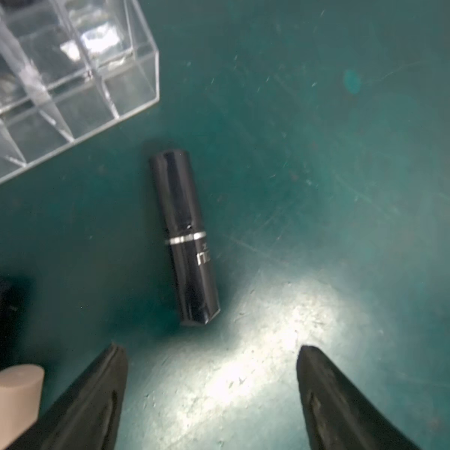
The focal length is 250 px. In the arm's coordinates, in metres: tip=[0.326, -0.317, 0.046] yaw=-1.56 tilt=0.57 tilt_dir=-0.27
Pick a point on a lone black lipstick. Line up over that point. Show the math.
Lone black lipstick: pixel (183, 238)
Where the gripper would land: (200, 327)
Gap right in the picture ≈ -0.010 m
Gap up in the picture ≈ 0.043 m
Picture right, in the arm's axes = (cos(yaw), sin(yaw)) = (cos(-1.56), sin(-1.56)) = (0.011, -1.000)
Picture up, in the arm's axes = (-sin(yaw), cos(yaw)) = (1.000, 0.011)
Move = gap right × picture right + gap up × picture up = -0.010 × (0.011, -1.000) + 0.043 × (1.000, 0.011) = (0.043, 0.010) m
New position = tip + move = (0.326, -0.317) + (0.043, 0.010) = (0.369, -0.307) m
Length of the move = √(0.043² + 0.010²) = 0.044 m
Lined up before moving (within 0.02 m)? 0.044 ≥ 0.02, so no
